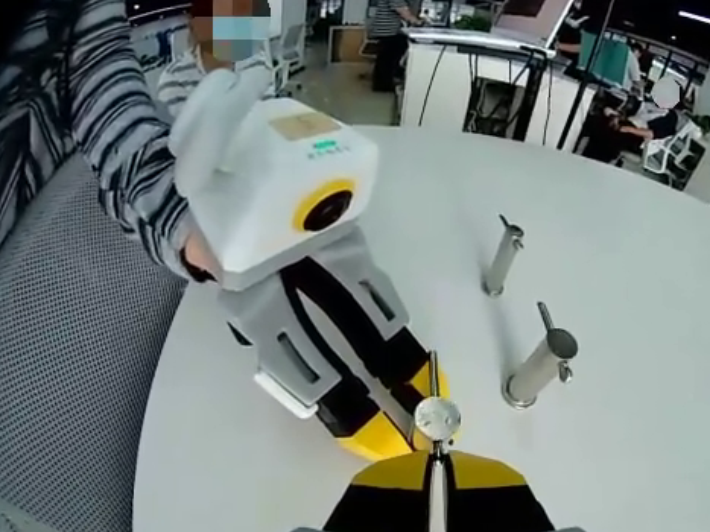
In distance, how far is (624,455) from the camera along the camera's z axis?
0.13 m

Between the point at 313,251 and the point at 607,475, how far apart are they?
0.758ft

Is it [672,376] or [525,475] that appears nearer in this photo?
[525,475]

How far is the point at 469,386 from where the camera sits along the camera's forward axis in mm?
188

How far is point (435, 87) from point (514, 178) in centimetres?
168.8

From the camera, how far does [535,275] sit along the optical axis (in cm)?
25.5

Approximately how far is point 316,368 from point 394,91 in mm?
3562

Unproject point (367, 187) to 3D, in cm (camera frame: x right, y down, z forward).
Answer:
(0.4, -3.2, 12.9)

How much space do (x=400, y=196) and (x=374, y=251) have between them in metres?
0.09

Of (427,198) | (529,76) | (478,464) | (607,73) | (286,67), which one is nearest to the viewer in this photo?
(478,464)

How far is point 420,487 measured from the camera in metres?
0.08

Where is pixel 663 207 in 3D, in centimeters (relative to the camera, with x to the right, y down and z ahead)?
(54.4, -13.7, 37.8)

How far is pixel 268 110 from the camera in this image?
0.11 metres

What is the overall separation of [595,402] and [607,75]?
1745mm

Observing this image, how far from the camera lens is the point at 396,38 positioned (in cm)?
277.0

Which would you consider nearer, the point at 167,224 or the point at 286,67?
the point at 167,224

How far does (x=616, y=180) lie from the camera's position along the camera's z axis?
16.64 inches

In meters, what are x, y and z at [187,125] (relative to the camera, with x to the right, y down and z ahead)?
(-0.061, -0.051, 0.096)

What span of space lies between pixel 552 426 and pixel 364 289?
5.95 inches

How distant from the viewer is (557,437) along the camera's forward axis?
15.5cm

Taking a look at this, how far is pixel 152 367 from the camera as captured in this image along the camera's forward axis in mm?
231

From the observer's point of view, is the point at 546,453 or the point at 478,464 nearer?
the point at 478,464

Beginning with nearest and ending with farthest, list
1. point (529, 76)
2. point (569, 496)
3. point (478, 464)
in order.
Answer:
point (478, 464) → point (569, 496) → point (529, 76)
